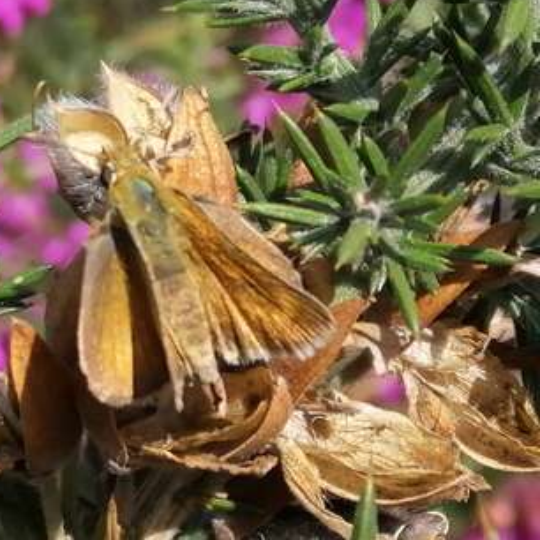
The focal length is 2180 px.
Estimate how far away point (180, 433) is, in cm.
11.1
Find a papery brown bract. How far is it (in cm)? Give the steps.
Position in the image: (367, 454)
Opposite edges: (277, 443), (482, 479)
Apparent size = √((482 - 277)² + (479 - 443)²) = 208 px
Actual size ≈ 1.1 cm
Depth = focal length · actual size / apparent size = 2180 · 1.1 / 208 = 11.5 cm
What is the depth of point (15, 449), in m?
0.116
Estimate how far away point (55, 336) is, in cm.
11.3
